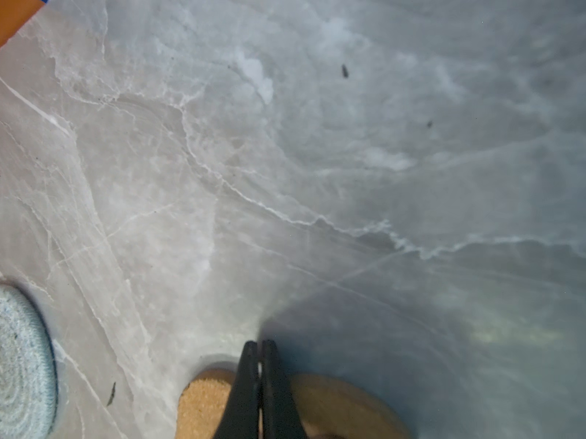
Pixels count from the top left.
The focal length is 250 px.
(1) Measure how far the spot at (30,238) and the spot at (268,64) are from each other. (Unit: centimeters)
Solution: approx 18.9 cm
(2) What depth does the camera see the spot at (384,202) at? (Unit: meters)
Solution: About 0.084 m from the camera.
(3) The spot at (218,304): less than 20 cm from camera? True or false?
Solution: True.
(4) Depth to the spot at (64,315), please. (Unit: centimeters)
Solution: Approximately 14.0 cm.
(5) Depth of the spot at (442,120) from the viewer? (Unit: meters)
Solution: Approximately 0.078 m.
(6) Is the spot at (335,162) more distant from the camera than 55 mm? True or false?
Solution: True.
